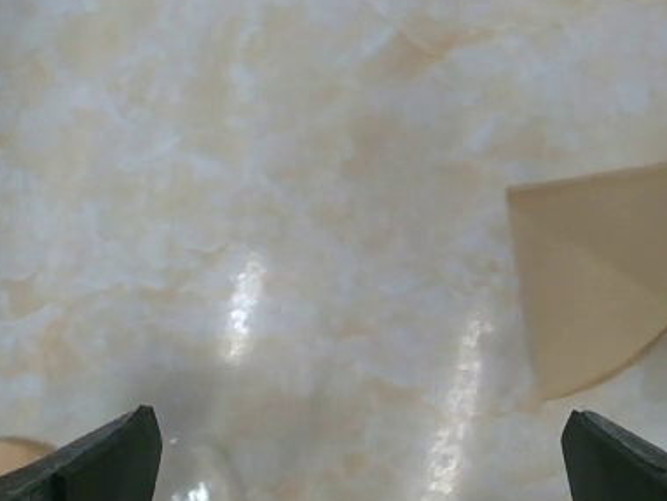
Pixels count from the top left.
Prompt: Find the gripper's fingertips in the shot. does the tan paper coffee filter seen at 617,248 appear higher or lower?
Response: higher

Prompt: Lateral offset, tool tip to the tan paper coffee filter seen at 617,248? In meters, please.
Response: right: 0.124

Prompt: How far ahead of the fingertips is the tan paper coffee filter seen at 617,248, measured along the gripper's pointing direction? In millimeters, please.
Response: 172

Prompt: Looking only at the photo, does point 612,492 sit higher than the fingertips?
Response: no

